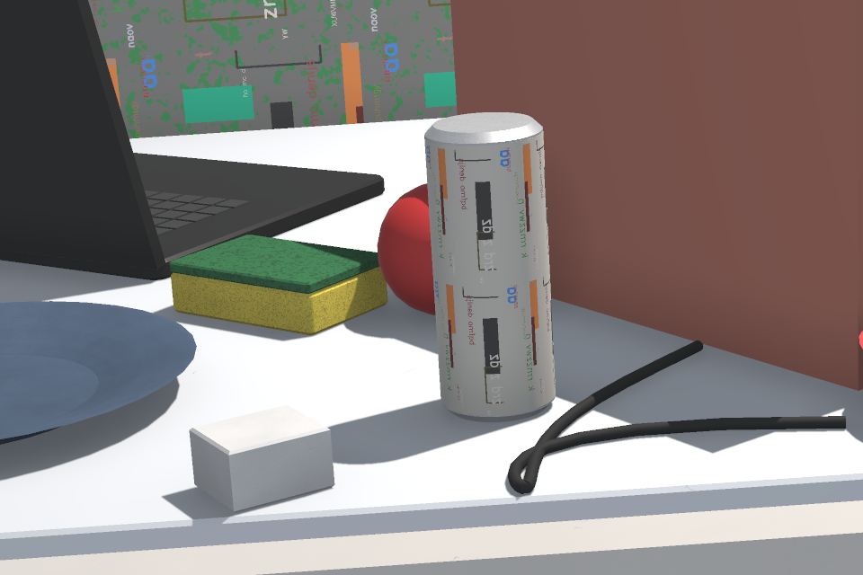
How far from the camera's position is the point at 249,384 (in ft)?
3.37

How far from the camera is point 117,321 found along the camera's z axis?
1.09 meters

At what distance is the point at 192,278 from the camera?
1141 mm

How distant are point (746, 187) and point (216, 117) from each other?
71.8 cm

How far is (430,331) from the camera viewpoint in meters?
1.09

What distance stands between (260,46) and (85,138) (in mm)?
444

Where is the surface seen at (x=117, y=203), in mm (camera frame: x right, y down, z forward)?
(-180, -48, 1207)

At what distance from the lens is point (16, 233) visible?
1.27 metres

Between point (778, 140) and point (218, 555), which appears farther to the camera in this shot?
point (778, 140)

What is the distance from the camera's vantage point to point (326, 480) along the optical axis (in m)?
0.88

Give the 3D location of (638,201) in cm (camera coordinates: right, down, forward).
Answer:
(10.5, -4.3, 106.3)

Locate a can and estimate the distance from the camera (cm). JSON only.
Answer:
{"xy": [491, 265], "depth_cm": 92.8}

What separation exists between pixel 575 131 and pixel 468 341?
19.4 centimetres

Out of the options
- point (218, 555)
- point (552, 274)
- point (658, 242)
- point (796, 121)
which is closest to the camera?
point (218, 555)

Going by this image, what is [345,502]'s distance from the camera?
2.850ft

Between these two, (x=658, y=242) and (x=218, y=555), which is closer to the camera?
(x=218, y=555)

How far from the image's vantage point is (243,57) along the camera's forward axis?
5.323 feet

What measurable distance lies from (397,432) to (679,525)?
44.0cm
